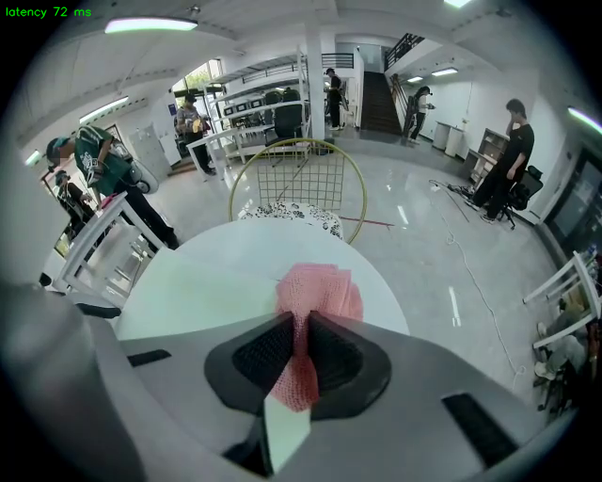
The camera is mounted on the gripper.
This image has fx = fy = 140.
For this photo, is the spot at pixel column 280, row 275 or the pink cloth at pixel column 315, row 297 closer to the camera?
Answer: the pink cloth at pixel column 315, row 297
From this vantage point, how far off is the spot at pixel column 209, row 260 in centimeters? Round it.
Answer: 25 cm
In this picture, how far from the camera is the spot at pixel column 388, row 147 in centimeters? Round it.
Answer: 235 cm
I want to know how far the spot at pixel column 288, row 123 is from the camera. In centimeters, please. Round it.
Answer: 191 cm
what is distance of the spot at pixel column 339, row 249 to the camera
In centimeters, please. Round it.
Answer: 24 cm
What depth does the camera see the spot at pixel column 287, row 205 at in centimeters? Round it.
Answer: 64 cm
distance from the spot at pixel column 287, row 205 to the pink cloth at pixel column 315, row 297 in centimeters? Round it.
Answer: 58 cm
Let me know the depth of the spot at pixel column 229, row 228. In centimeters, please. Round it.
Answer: 30 cm
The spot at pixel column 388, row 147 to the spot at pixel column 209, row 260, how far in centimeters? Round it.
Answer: 352 cm
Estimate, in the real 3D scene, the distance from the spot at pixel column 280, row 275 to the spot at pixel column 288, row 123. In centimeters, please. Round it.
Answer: 262 cm
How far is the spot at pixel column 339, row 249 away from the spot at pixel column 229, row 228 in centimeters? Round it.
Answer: 24 cm
